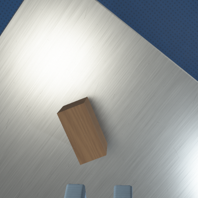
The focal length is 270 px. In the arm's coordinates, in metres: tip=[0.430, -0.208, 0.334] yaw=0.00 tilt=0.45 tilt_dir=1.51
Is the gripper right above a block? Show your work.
Block: pixel (83, 130)
Spot straight below the gripper: (111, 87)
Offset right in the image ≈ -0.042 m
Offset up in the image ≈ -0.061 m
Image right, in the arm's axes = (cos(yaw), sin(yaw)) = (cos(0.00), sin(0.00)) = (1.000, 0.000)
Image up, in the arm's axes = (-sin(yaw), cos(yaw)) = (0.000, 1.000)
Move = offset right · image right + offset up · image up = -0.042 · (1.000, 0.000) + (-0.061) · (0.000, 1.000) = (-0.042, -0.061) m
New position = tip + move = (0.430, -0.208) + (-0.042, -0.061) = (0.388, -0.269) m
Distance to move = √((-0.042)² + (-0.061)²) = 0.074 m
Lined up (within 0.02 m)? 0.074 ≥ 0.02, so no
